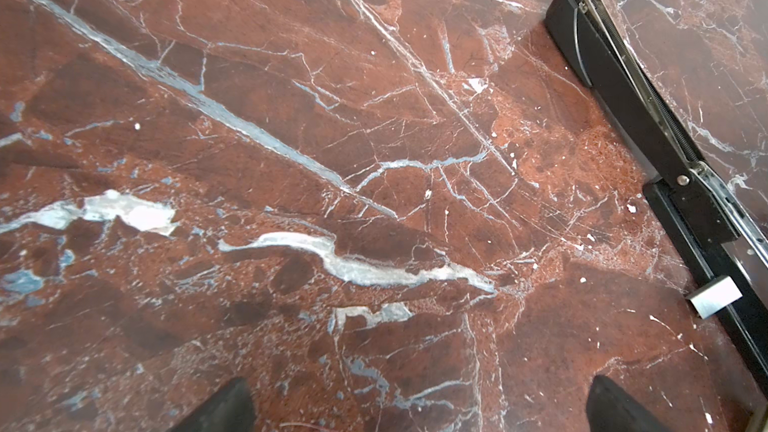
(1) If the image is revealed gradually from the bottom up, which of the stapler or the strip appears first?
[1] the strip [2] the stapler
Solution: [1]
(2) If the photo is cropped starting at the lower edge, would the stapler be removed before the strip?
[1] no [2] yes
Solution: [1]
